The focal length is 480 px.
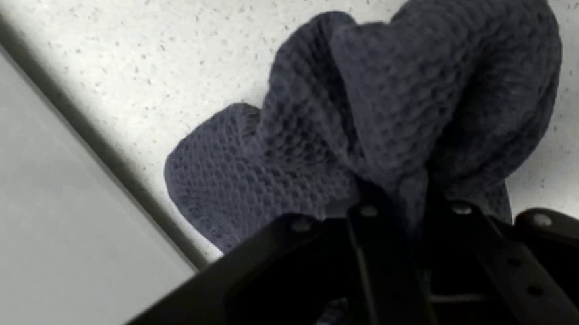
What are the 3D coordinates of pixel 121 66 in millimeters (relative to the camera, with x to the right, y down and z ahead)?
(-87, -50, 252)

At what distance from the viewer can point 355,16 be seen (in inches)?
8.92

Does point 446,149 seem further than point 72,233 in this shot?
No

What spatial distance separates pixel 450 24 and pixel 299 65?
4.3 centimetres

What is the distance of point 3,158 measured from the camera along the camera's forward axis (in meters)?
0.293

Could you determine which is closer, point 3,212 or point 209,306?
point 209,306

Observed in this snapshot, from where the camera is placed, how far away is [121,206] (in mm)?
311

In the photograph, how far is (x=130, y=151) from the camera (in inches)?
11.26

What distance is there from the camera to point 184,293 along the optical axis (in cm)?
10.0

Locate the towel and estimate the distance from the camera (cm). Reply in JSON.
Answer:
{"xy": [394, 85], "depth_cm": 12.4}

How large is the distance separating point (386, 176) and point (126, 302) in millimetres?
295

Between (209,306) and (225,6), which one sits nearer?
(209,306)

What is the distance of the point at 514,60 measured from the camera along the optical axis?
13.4cm

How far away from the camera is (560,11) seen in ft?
0.715

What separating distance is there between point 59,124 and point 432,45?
0.735ft

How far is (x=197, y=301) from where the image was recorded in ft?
0.318

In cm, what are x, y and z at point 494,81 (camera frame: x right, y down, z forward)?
(6.0, -2.4, 13.9)

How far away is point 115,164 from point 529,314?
25.7 cm
